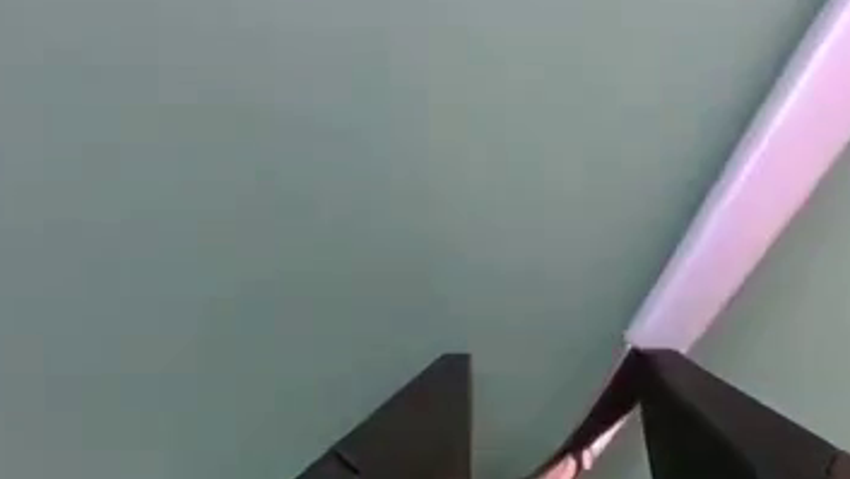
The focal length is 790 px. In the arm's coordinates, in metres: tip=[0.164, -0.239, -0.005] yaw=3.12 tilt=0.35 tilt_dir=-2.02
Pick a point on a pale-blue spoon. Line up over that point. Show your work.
Pale-blue spoon: pixel (822, 87)
Going straight down, the gripper lands at: (575, 396)
Error right in the image ≈ 0.037 m
Error up in the image ≈ 0.046 m
Image right, in the arm's axes = (cos(yaw), sin(yaw)) = (cos(3.12), sin(3.12)) = (-1.000, 0.022)
Image up, in the arm's axes = (-sin(yaw), cos(yaw)) = (-0.022, -1.000)
Move = error right · image right + error up · image up = 0.037 · (-1.000, 0.022) + 0.046 · (-0.022, -1.000) = (-0.038, -0.045) m
Target = tip + move = (0.164, -0.239) + (-0.038, -0.045) = (0.126, -0.284) m
Length of the move = √((-0.038)² + (-0.045)²) = 0.059 m
Lined up already (within 0.02 m)? 0.059 ≥ 0.02, so no
